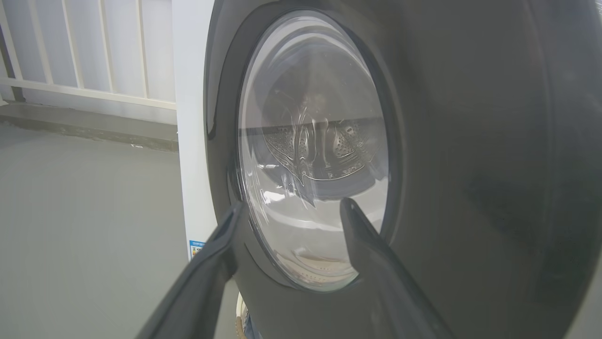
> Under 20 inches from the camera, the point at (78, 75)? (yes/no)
no
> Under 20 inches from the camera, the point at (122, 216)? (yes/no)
no
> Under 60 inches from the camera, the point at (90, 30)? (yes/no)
yes
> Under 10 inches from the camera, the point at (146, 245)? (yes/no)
no
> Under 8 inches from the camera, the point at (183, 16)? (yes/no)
no
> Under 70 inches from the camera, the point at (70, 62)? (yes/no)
yes
